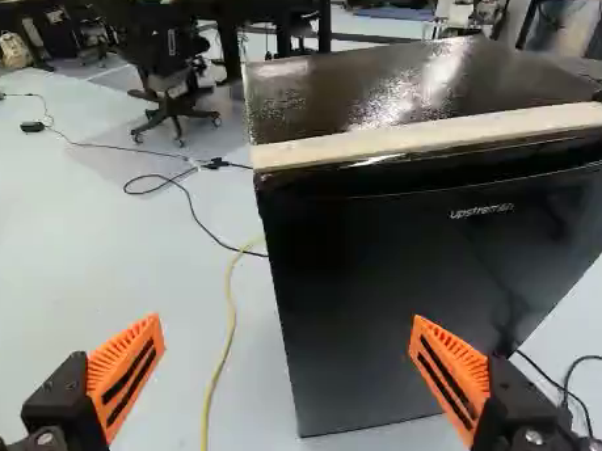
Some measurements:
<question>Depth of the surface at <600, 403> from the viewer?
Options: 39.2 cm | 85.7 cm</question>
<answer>85.7 cm</answer>
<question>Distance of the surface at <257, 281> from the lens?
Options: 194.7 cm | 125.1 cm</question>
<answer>125.1 cm</answer>
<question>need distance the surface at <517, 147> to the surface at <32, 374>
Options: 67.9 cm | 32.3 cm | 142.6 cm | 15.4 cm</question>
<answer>142.6 cm</answer>
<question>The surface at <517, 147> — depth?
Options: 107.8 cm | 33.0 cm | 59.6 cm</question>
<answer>33.0 cm</answer>
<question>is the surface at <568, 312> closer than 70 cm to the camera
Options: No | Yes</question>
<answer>No</answer>
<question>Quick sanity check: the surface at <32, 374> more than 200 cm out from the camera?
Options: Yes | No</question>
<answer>No</answer>
